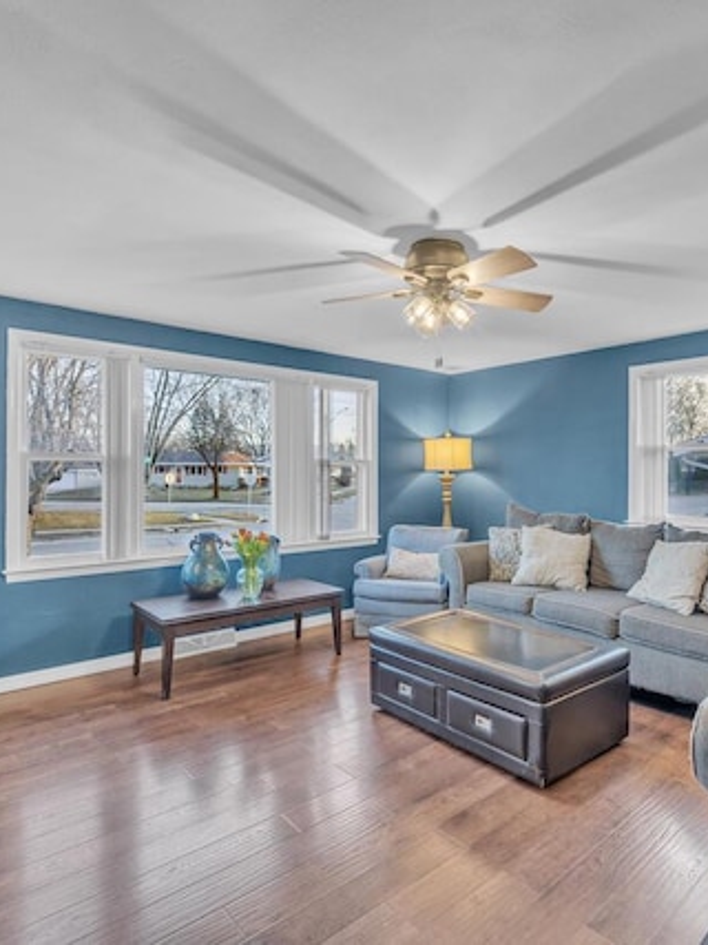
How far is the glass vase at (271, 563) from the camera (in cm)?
412.9
